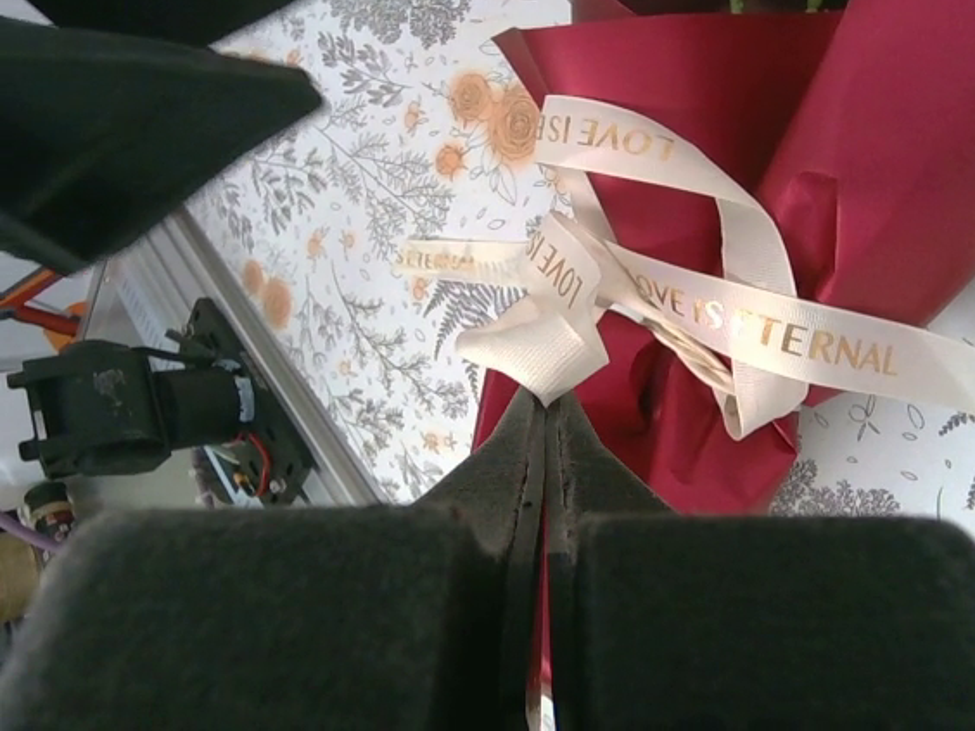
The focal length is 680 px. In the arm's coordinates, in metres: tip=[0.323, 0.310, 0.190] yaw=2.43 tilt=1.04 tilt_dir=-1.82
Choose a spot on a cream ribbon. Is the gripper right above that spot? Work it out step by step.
Cream ribbon: pixel (725, 317)
Where the gripper would land: (726, 373)
Gap right in the picture ≈ -0.001 m
Gap up in the picture ≈ 0.019 m
Picture right, in the arm's axes = (cos(yaw), sin(yaw)) = (cos(2.43), sin(2.43)) = (-0.757, 0.653)
Picture up, in the arm's axes = (-sin(yaw), cos(yaw)) = (-0.653, -0.757)
Move = gap right × picture right + gap up × picture up = -0.001 × (-0.757, 0.653) + 0.019 × (-0.653, -0.757) = (-0.012, -0.015) m
New position = tip + move = (0.323, 0.310) + (-0.012, -0.015) = (0.311, 0.295) m
Distance to move = √((-0.012)² + (-0.015)²) = 0.019 m
Lined up (within 0.02 m)? 0.019 < 0.02, so yes
